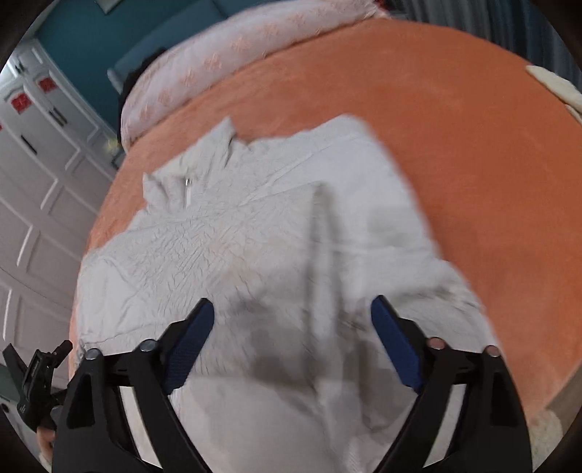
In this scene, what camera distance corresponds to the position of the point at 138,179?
1.949 feet

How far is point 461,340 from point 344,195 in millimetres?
140

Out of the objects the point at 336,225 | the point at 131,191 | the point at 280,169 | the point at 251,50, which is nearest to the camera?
the point at 336,225

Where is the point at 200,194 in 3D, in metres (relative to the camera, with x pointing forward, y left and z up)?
(0.280, 0.118, 0.057)

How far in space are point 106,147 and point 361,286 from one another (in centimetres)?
228.9

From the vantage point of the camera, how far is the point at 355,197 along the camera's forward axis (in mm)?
168

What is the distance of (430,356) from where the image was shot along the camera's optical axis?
6.0 centimetres

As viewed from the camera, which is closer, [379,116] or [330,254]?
[330,254]

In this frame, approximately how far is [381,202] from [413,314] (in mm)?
84

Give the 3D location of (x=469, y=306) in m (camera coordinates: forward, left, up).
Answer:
(0.114, -0.125, -0.048)

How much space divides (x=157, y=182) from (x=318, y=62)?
551 millimetres

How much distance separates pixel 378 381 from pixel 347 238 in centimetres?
10.1

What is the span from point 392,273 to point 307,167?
0.396 feet

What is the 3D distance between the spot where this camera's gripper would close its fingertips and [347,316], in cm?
4.1

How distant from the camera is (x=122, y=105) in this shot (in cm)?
93.3

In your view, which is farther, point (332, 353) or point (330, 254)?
point (330, 254)

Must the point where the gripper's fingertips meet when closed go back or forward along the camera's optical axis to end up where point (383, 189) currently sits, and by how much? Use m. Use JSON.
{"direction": "forward", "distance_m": 0.032}

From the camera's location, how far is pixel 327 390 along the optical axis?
11.7 cm

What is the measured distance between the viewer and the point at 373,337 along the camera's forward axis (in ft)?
0.41

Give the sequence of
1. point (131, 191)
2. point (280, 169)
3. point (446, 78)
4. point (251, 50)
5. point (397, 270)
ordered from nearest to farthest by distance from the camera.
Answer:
1. point (397, 270)
2. point (280, 169)
3. point (446, 78)
4. point (131, 191)
5. point (251, 50)

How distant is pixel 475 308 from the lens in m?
0.11

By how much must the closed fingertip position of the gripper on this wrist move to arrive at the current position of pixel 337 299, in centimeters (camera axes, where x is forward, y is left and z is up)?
(1.2, -3.0, -0.4)

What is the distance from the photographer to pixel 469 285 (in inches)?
5.53

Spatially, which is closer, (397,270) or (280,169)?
(397,270)

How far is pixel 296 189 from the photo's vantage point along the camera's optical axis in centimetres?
19.0

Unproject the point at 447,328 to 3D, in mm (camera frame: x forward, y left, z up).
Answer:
(110, -103, -59)

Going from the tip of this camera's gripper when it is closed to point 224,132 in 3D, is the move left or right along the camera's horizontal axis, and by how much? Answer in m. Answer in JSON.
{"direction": "left", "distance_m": 0.104}
